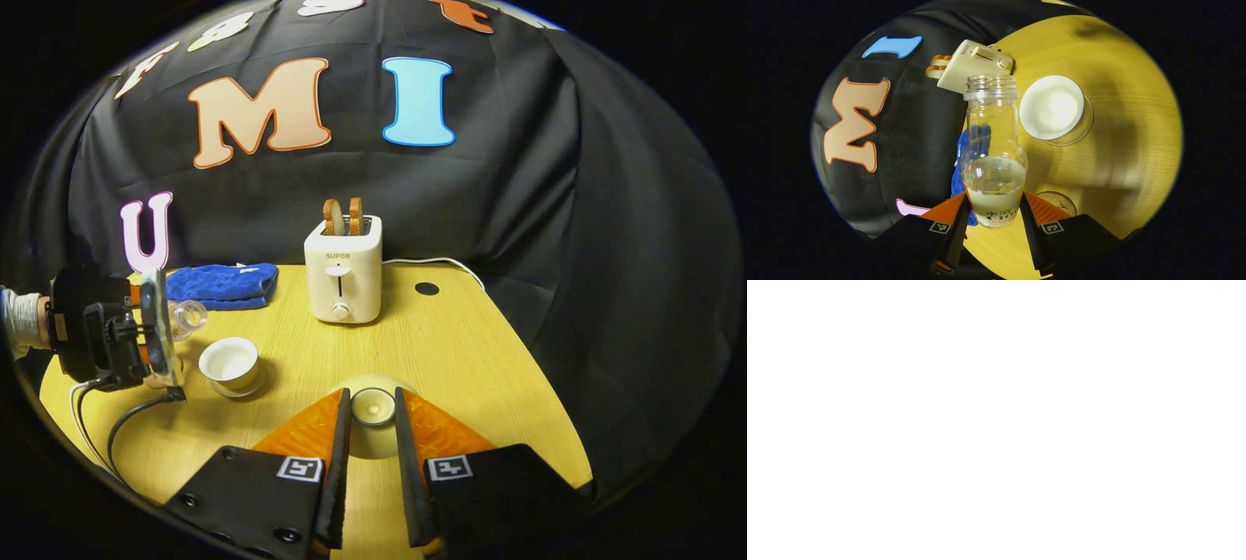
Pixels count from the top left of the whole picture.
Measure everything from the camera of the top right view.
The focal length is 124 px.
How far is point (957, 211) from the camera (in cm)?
9.1
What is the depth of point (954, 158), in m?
0.46
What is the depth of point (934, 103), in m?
0.40
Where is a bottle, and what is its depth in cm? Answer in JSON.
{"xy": [993, 155], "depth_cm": 8.6}
